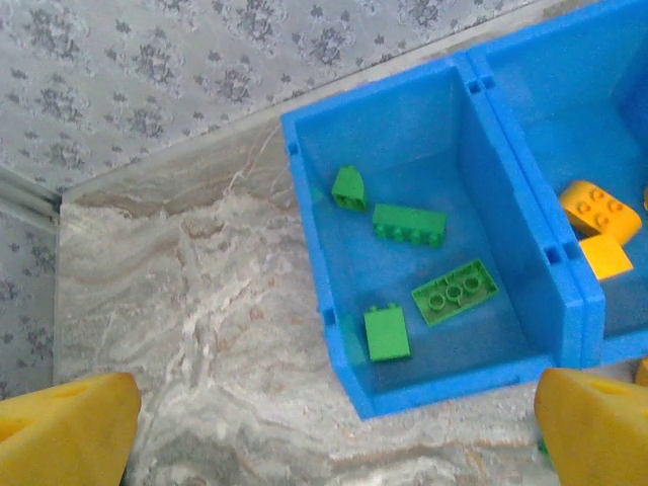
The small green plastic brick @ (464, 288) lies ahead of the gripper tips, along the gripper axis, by 213 mm.
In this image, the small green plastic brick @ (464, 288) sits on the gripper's right.
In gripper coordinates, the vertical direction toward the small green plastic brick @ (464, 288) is down.
